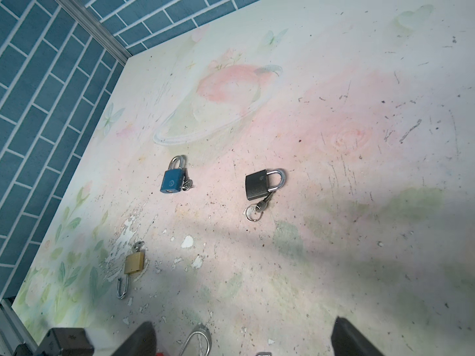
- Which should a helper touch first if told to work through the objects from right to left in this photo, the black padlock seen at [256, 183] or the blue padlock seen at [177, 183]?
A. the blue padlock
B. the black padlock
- B
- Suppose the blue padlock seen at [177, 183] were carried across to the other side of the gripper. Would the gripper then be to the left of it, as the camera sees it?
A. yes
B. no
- A
